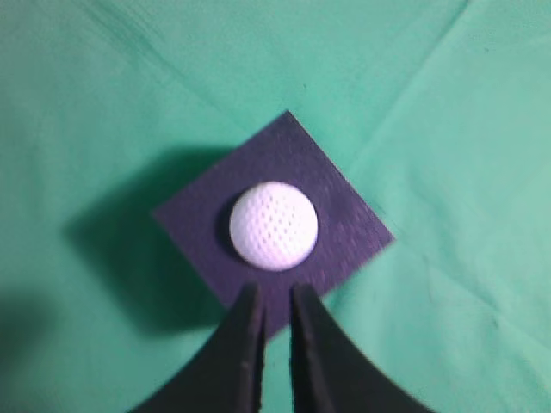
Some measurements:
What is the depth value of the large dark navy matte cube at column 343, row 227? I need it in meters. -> 0.20
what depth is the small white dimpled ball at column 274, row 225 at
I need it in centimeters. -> 18
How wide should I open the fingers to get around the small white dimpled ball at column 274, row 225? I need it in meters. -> 0.04
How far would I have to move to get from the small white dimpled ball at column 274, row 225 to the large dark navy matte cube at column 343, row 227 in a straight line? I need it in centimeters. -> 4
